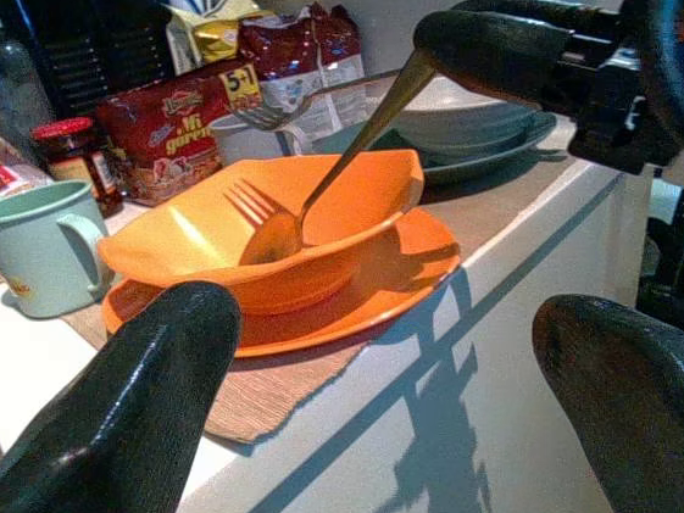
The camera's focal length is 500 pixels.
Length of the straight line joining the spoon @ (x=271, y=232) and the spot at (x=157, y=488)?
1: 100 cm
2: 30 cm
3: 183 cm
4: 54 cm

2

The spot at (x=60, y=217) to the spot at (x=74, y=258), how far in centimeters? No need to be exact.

3 cm.

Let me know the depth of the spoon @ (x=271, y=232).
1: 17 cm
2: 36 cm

2

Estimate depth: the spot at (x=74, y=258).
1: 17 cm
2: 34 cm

2

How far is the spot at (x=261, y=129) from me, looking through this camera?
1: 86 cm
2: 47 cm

2

